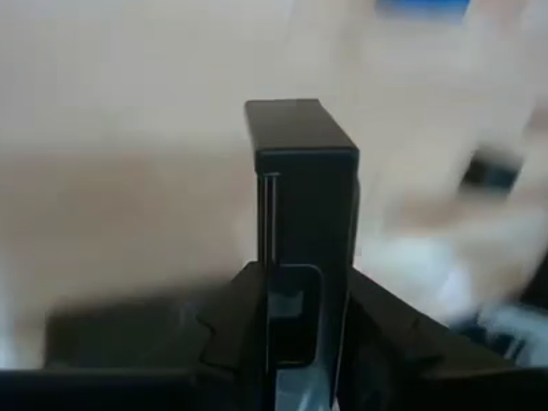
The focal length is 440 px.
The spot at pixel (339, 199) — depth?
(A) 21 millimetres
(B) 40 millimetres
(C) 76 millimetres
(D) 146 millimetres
C
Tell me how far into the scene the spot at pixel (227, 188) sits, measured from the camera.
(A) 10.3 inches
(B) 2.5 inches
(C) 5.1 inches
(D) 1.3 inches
A
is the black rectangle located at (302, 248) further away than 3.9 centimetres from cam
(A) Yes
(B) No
A
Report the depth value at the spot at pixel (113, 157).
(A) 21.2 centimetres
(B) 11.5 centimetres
A
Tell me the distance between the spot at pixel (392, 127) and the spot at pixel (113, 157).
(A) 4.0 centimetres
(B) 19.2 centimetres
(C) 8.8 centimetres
B
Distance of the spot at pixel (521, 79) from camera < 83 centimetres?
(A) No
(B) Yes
B
